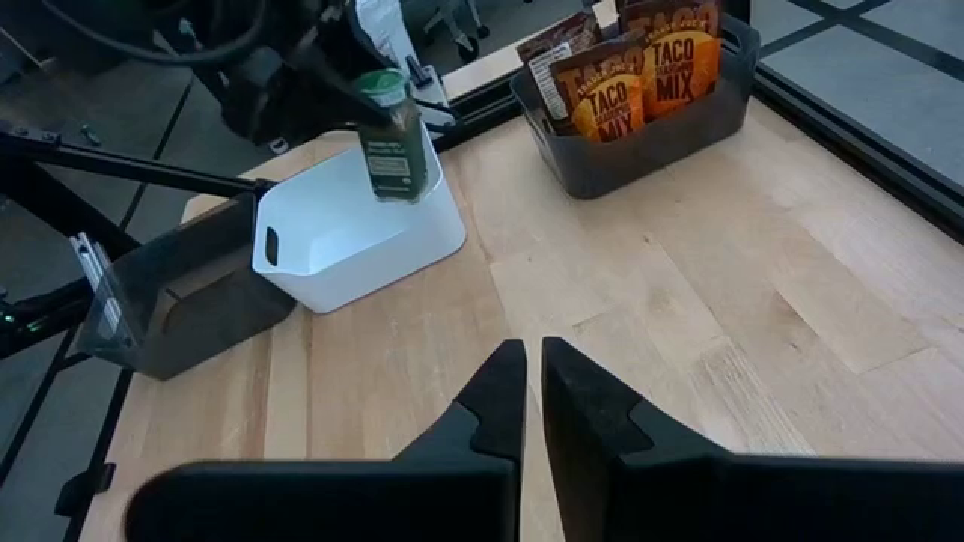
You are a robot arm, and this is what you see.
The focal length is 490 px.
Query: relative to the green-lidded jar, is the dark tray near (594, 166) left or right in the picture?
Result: Right
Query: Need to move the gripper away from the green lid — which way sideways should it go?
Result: Right
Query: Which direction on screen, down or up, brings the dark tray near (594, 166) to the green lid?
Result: Up
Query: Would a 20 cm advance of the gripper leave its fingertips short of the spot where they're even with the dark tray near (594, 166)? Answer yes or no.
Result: Yes
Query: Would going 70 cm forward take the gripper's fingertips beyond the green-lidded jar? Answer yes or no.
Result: Yes
